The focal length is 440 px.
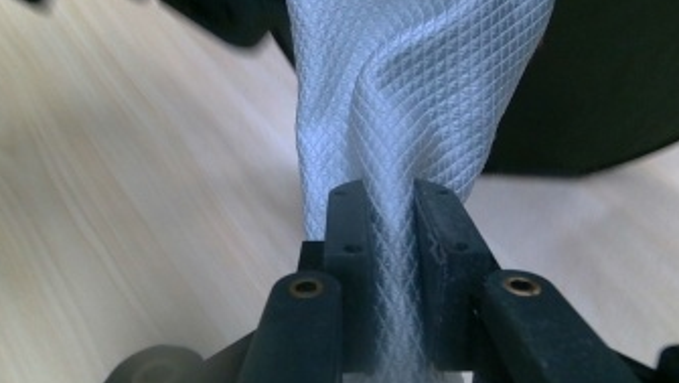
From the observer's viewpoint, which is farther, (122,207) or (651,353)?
(122,207)

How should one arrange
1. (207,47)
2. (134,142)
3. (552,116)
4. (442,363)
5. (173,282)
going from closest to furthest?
(442,363) < (552,116) < (173,282) < (134,142) < (207,47)

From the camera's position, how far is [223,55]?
26.6 centimetres

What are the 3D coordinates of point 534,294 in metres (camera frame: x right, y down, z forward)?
(0.029, 0.016, 0.065)

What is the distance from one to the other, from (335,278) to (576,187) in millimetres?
190

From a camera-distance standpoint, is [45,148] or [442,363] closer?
[442,363]

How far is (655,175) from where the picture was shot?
21.7cm

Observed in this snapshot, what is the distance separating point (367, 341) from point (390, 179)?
0.108ft

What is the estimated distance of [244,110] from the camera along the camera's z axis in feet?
0.81

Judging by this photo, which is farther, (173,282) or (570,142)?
(173,282)

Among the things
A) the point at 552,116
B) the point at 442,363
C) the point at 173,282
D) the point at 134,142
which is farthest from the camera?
the point at 134,142

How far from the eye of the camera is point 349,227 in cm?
8.2

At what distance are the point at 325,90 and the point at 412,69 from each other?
23 mm

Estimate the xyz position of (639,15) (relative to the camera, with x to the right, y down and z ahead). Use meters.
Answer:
(0.092, -0.054, 0.132)

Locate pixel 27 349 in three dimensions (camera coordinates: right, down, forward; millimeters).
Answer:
(-140, 71, 200)

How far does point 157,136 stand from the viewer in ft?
0.80

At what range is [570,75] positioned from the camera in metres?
0.15

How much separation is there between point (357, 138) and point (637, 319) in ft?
0.56

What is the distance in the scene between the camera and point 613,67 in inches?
5.91

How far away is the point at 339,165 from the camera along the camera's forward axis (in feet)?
0.35

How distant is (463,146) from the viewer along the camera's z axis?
0.329 ft

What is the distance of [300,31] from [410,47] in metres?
0.03

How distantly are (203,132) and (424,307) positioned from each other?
0.19 meters
